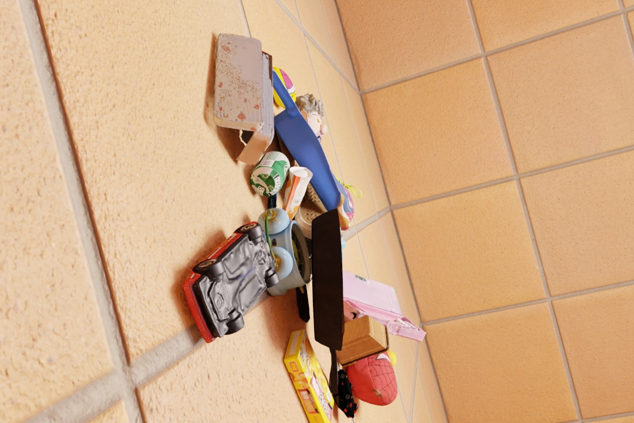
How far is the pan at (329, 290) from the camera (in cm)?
90.3
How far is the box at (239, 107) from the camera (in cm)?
85.2
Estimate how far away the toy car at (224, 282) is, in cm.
63.7
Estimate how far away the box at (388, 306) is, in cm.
123.7
